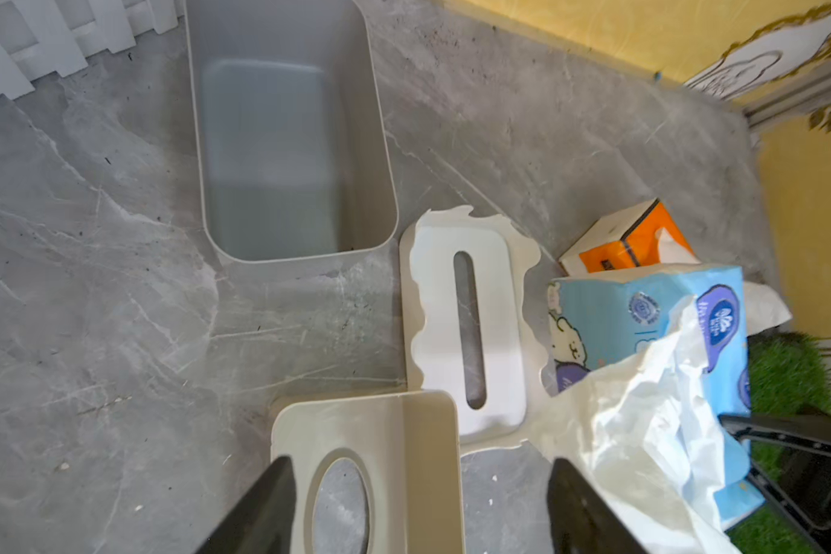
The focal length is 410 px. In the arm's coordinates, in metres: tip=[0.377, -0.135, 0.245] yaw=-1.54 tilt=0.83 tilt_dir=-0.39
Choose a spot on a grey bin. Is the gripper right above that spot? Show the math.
Grey bin: at (289, 127)
Spot straight below the gripper: (289, 407)
Gap right in the image ~ -0.015 m
Gap up in the image ~ 0.217 m
Image right, in the arm's axes = (cos(yaw), sin(yaw)) = (cos(-1.54), sin(-1.54)) = (0.031, -1.000)
Image up, in the arm's axes = (-sin(yaw), cos(yaw)) = (1.000, 0.031)
Move = gap right * image right + gap up * image up = -0.015 * (0.031, -1.000) + 0.217 * (1.000, 0.031) = (0.217, 0.022) m
Goal = tip + move = (0.377, -0.135) + (0.217, 0.022) = (0.594, -0.113) m
Length of the move = sqrt(0.217**2 + 0.022**2) = 0.218 m
Lined up (within 0.02 m)? 0.218 >= 0.02, so no
